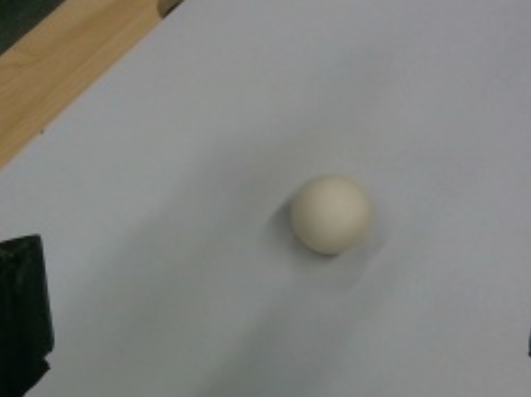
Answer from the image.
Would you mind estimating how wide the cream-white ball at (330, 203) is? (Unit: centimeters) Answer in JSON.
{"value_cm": 3.9}
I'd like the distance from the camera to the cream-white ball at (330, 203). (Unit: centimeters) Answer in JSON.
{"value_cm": 23.5}
